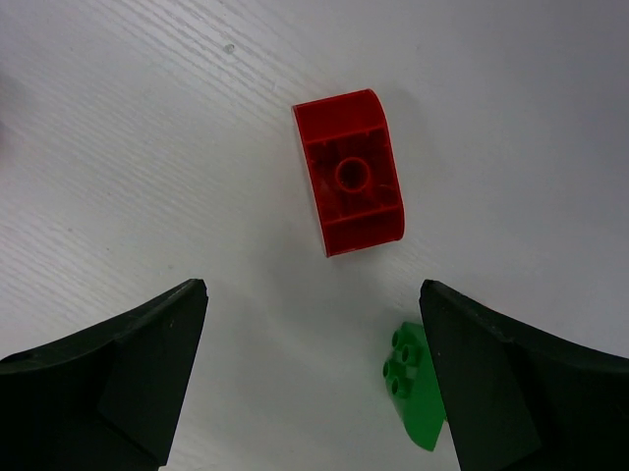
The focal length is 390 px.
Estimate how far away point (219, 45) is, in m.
0.170
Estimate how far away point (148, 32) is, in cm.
16.7
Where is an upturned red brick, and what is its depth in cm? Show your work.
Pixel: (351, 184)
Opposite edges: (335, 96), (369, 247)
Apparent span = sqrt((369 - 335)**2 + (247 - 96)**2) = 155 px
True span ~ 6.1 cm
Distance = focal length * true span / apparent span = 390 * 6.1 / 155 = 15.3 cm
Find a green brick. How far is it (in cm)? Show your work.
Pixel: (418, 388)
Opposite edges: (397, 329), (429, 450)
Apparent span = sqrt((429 - 397)**2 + (450 - 329)**2) = 125 px
True span ~ 5.4 cm
Distance = focal length * true span / apparent span = 390 * 5.4 / 125 = 16.8 cm
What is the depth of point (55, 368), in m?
0.066
